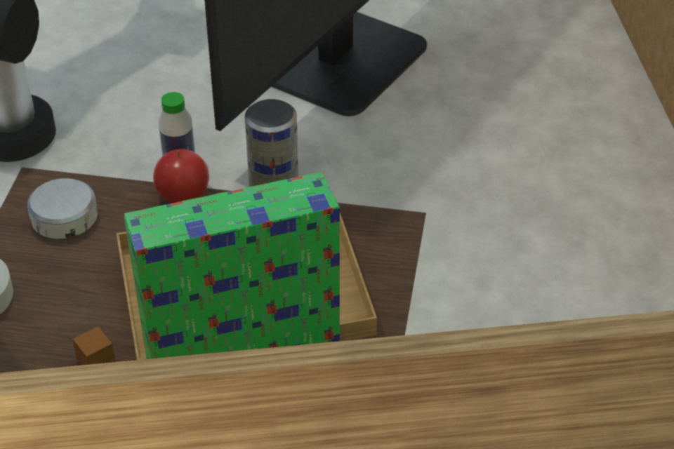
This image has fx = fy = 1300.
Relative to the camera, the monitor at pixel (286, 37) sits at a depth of 1.73 meters.
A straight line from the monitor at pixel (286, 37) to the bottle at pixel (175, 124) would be 0.19 meters long.
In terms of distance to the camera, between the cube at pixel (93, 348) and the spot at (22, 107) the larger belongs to the spot at (22, 107).
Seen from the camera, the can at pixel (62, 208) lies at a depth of 1.63 meters.
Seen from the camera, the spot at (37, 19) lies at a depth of 1.68 meters.
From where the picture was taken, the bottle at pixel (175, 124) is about 1.68 meters away.
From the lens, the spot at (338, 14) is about 1.82 meters away.
